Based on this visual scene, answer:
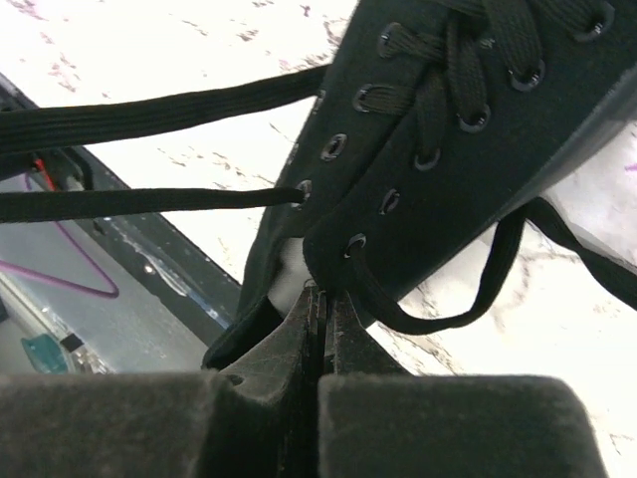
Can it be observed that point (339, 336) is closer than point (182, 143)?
Yes

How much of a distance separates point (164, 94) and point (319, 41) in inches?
5.19

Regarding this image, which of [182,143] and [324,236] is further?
[182,143]

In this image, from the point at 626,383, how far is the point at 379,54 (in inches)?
6.80

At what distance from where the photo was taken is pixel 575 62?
0.103 metres

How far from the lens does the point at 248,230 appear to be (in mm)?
295

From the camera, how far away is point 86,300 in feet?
2.092

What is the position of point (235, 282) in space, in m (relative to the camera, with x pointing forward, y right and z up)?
(0.345, -0.065, -0.034)

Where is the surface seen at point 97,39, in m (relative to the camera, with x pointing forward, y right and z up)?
(0.292, -0.146, 0.132)

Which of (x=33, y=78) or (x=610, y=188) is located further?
(x=33, y=78)

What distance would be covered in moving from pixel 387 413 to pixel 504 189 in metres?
0.107

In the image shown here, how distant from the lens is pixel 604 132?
11.6 cm

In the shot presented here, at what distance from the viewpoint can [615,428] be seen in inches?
7.57

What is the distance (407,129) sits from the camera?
0.127 meters

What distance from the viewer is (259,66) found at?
0.218 meters

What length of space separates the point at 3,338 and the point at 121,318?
2122 mm

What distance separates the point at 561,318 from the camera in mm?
182
